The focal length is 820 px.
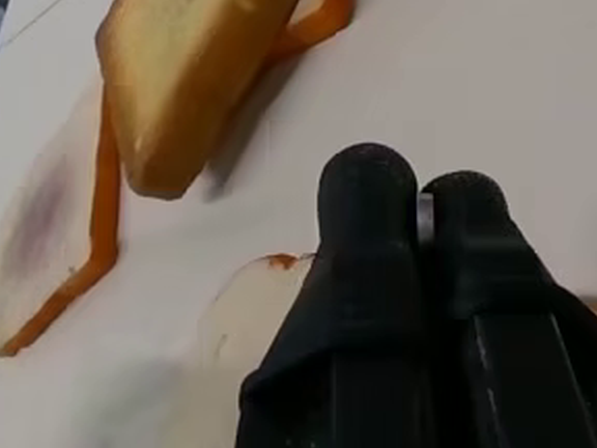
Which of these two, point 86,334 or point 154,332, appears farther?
point 86,334

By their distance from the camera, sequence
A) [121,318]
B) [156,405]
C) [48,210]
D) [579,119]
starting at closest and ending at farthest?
[579,119], [156,405], [121,318], [48,210]

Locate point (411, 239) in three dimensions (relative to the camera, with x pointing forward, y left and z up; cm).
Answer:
(8.3, -1.2, -0.2)

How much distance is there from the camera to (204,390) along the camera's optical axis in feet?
0.734

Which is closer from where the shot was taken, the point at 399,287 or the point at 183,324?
the point at 399,287

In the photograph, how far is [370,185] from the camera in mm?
86

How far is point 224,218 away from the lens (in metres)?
0.266

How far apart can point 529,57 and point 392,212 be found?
0.105 m

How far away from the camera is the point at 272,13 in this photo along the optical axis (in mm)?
240

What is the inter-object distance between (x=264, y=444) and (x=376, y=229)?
25 millimetres

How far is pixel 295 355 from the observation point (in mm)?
67

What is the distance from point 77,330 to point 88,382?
3.1 centimetres

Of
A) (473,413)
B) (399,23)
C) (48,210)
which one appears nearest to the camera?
(473,413)

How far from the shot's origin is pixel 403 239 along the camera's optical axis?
81 millimetres

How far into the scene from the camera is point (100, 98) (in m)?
0.372

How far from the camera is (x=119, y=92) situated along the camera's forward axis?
295 millimetres

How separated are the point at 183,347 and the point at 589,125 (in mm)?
154

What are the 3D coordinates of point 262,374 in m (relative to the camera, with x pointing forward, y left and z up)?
(0.069, 0.003, -0.012)

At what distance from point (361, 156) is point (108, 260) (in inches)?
9.95

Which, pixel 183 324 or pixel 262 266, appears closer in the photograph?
pixel 262 266

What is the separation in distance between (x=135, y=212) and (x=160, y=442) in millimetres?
104

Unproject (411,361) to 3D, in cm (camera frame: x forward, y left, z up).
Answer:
(6.6, -0.9, -1.1)

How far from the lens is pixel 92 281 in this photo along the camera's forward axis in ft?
1.112
